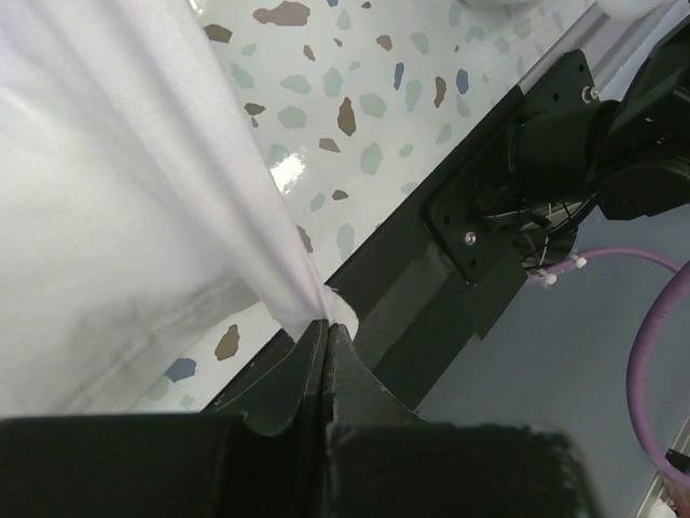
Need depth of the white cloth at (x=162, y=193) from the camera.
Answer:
Somewhere near 18.5 centimetres.
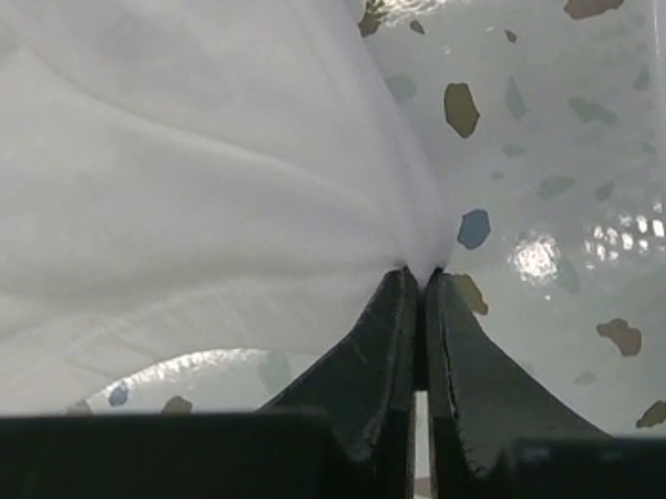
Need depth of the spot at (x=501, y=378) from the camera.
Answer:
Somewhere near 9.0 centimetres.
